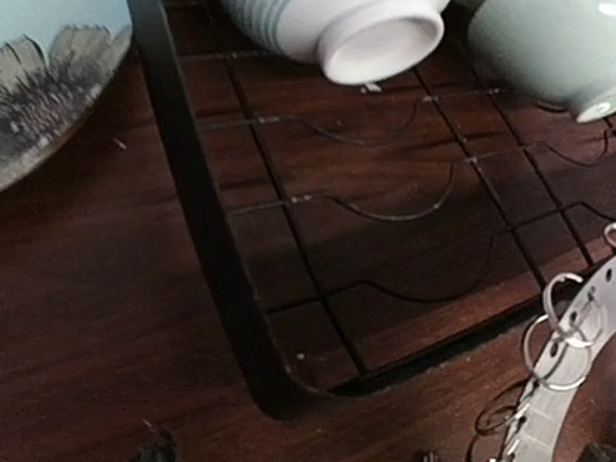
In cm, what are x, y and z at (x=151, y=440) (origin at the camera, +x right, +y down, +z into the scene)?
(-5.2, 6.7, 14.8)

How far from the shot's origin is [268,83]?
0.22m

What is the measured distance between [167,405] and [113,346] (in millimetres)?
27

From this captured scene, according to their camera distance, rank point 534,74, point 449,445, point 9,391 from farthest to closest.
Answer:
1. point 534,74
2. point 449,445
3. point 9,391

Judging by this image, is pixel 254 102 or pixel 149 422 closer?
pixel 149 422

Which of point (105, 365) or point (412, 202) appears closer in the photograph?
point (105, 365)

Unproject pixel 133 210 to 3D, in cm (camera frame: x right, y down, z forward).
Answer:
(-6.6, -0.8, 18.2)

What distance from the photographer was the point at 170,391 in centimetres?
15.7

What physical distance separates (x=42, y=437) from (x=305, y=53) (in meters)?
0.16

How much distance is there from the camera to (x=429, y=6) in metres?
0.16

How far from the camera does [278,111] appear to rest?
0.711 ft

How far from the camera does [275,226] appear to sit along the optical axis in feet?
0.63

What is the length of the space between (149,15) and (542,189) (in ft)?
0.69

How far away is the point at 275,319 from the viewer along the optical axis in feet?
0.58

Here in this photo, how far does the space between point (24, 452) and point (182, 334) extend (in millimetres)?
69

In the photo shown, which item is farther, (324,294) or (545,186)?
(545,186)

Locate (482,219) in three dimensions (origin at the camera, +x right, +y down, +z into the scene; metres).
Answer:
(0.082, -0.006, 0.224)

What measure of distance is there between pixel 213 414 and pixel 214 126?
11.1 centimetres

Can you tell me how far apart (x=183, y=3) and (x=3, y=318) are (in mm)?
161

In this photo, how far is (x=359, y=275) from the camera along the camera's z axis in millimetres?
194

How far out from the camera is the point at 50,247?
166mm

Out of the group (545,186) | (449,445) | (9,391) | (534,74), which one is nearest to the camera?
(9,391)

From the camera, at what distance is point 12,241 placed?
0.534 ft
